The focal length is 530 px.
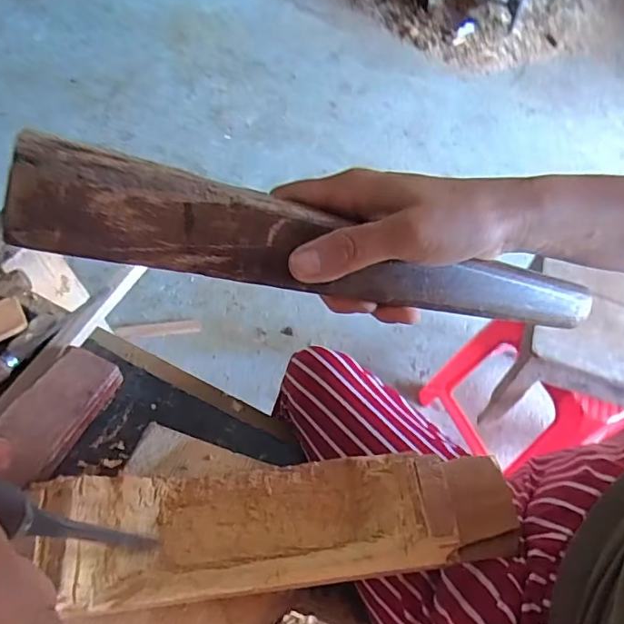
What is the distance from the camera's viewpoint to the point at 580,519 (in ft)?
1.129

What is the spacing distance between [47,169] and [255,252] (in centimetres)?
9.5

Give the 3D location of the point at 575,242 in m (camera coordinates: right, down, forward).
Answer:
(0.149, -0.039, 0.298)

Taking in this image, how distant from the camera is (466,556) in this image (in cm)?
37.0

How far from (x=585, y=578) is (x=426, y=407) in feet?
3.275

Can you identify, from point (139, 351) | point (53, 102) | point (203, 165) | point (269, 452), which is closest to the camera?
point (269, 452)

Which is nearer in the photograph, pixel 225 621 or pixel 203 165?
pixel 225 621

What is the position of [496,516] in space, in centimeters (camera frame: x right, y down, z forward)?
(13.2, 14.6, 37.3)

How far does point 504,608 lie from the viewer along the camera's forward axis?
1.066 feet

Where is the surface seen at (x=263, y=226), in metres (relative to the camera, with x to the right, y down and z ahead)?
(-0.023, -0.041, 0.253)

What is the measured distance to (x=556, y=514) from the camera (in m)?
0.360

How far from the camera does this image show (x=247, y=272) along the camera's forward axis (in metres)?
0.258

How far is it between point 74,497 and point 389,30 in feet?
7.323

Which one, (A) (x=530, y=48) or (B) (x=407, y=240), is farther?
(A) (x=530, y=48)

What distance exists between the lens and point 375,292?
11.32 inches

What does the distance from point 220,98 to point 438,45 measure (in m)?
0.898

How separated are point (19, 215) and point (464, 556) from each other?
0.349 metres

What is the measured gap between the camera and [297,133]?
1.814m

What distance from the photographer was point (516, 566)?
1.147 ft

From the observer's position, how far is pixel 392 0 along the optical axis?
7.130 ft

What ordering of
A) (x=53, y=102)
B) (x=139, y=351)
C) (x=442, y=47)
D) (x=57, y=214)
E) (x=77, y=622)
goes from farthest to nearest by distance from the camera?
(x=442, y=47) → (x=53, y=102) → (x=139, y=351) → (x=77, y=622) → (x=57, y=214)

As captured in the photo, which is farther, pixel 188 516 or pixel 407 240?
pixel 188 516

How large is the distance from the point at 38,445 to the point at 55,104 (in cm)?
175.3
